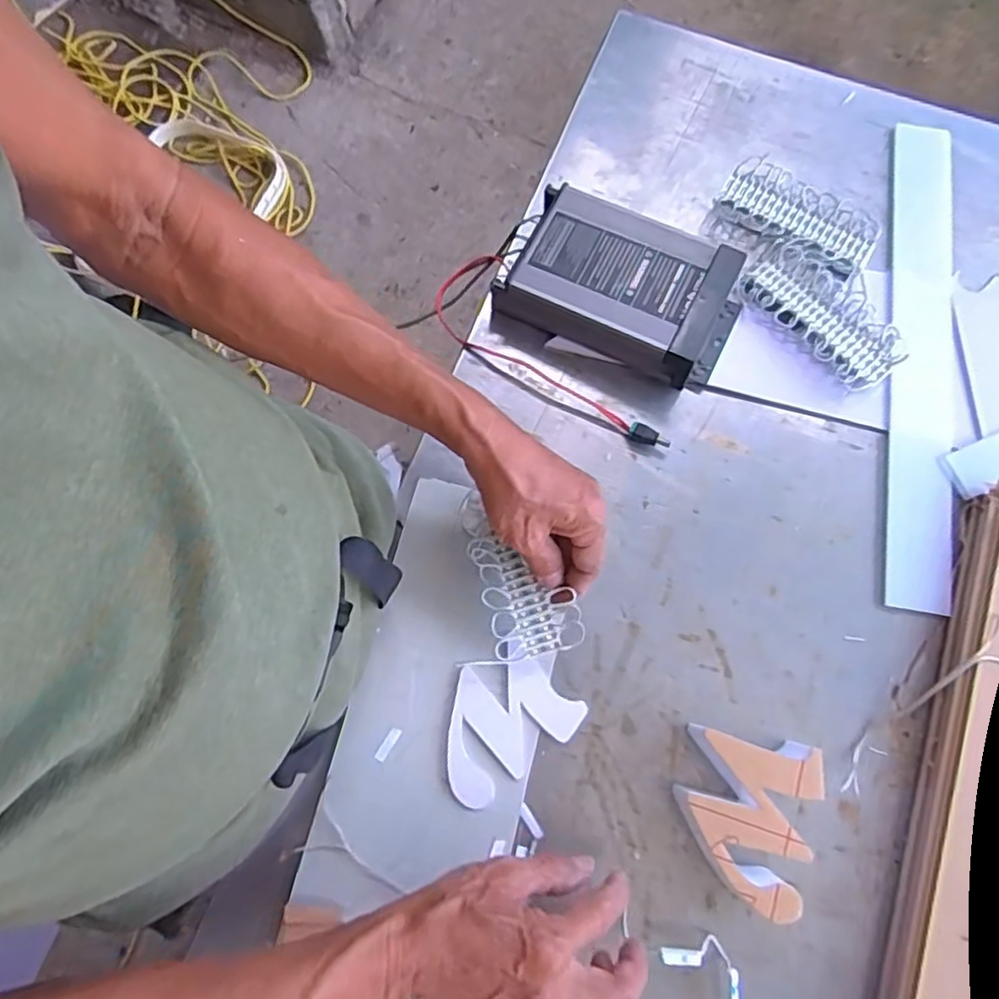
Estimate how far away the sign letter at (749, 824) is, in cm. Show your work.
Endpoints: (805, 746), (772, 922)
Actual size ≈ 12.2 cm
Apparent size = √((805 - 772)² + (922 - 746)²) = 179 px
Focal length ≈ 670 px
Depth = focal length · actual size / apparent size = 670 · 12.2 / 179 = 45.7 cm
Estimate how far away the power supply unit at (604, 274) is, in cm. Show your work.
Endpoints: (526, 242), (731, 329)
Actual size ≈ 18.7 cm
Apparent size = √((731 - 526)² + (329 - 242)²) = 223 px
Depth = focal length · actual size / apparent size = 670 · 18.7 / 223 = 56.2 cm
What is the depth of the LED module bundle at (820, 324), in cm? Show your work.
Endpoints: (756, 250), (899, 364)
Actual size ≈ 15.6 cm
Apparent size = √((899 - 756)² + (364 - 250)²) = 183 px
Depth = focal length · actual size / apparent size = 670 · 15.6 / 183 = 57.1 cm
